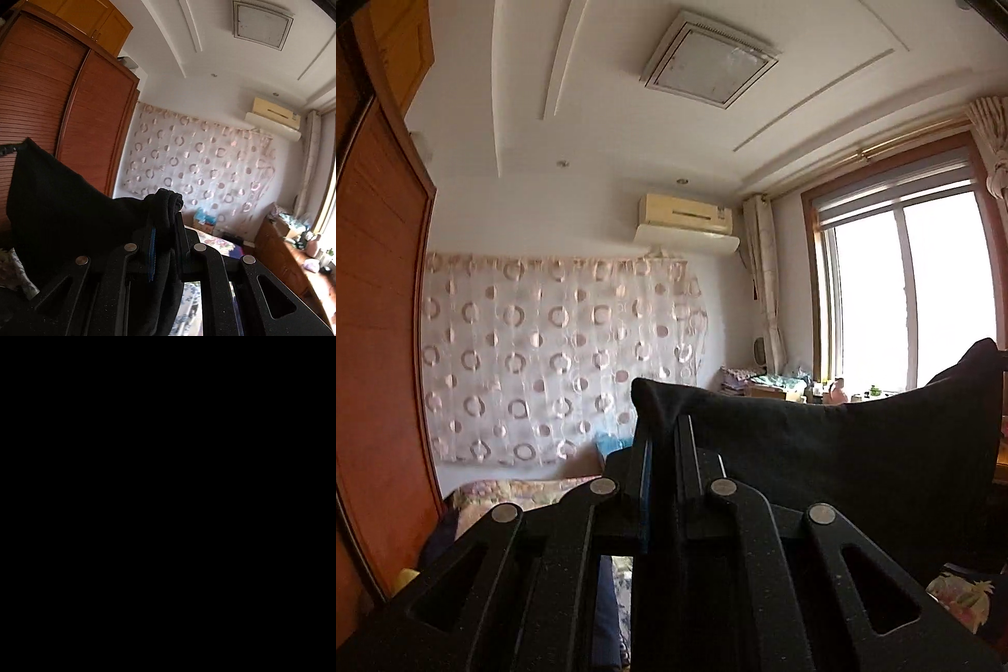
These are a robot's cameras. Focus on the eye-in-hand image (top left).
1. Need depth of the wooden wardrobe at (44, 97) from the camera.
Roughly 27.5 inches from the viewpoint.
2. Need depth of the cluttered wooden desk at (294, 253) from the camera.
Roughly 40.7 inches from the viewpoint.
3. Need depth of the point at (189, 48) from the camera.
Roughly 59.7 inches from the viewpoint.
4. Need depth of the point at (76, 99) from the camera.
Roughly 36.1 inches from the viewpoint.
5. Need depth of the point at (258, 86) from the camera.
Roughly 69.6 inches from the viewpoint.
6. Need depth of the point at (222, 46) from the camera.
Roughly 50.7 inches from the viewpoint.
